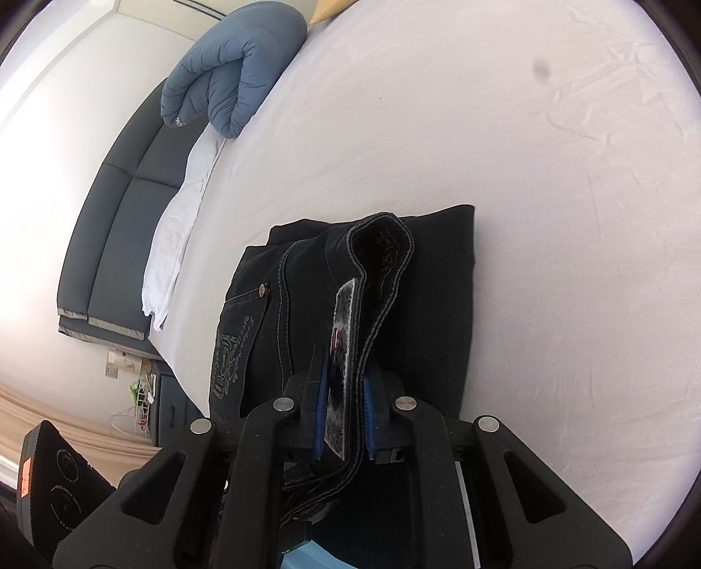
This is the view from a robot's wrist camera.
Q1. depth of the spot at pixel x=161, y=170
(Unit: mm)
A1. That's 1229 mm.

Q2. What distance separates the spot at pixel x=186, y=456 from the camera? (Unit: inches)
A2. It's 2.0 in away.

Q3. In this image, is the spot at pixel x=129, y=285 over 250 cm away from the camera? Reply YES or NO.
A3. NO.

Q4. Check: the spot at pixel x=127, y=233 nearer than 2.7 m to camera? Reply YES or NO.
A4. YES.

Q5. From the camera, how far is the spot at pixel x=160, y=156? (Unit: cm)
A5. Close to 121.0 cm.

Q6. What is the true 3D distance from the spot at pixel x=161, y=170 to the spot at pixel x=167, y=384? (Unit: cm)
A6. It's about 126.4 cm.

